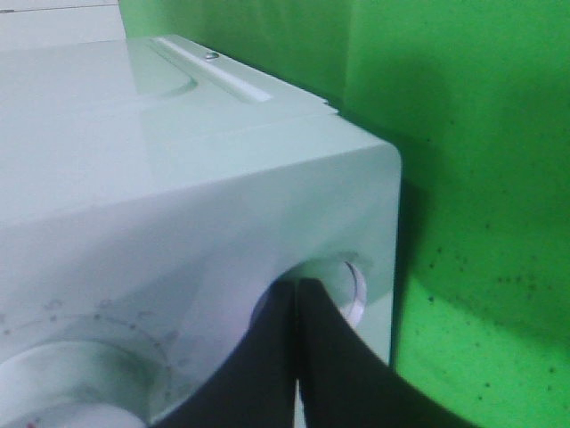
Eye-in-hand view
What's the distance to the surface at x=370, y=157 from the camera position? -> 11.0 cm.
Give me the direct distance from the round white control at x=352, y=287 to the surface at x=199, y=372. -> 4.5 cm.
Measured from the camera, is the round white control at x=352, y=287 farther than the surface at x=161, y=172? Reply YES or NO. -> YES.
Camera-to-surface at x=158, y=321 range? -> 10.0 cm.
